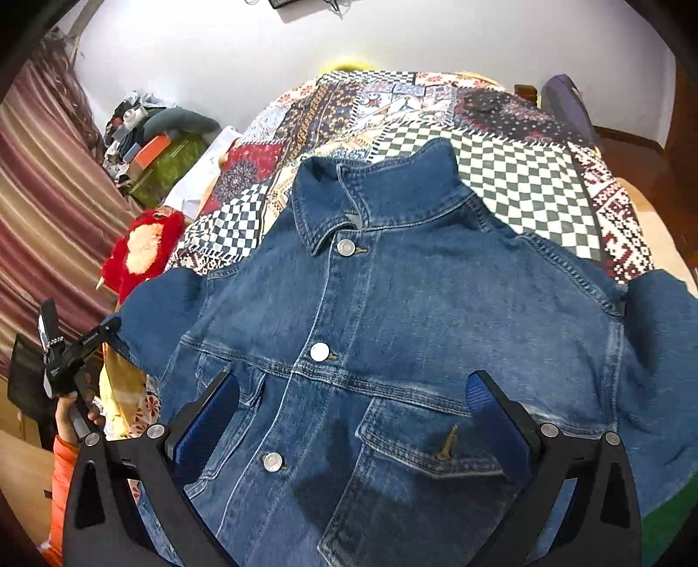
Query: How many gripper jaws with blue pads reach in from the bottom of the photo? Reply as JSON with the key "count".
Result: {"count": 2}
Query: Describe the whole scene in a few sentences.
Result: A blue denim jacket is laid out on a bed with a colourful patchwork cover, with black gripper jaws in the foreground. On the left, a hand coming from an orange sleeve holds another black device near the jacket's sleeve. Striped curtains and a pile of belongings are behind it, and a pale wall is at the back.
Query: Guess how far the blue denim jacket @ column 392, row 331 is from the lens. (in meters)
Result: 0.210
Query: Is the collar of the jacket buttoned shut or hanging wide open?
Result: Buttoned shut
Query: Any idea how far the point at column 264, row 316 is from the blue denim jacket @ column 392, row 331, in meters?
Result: 0.136
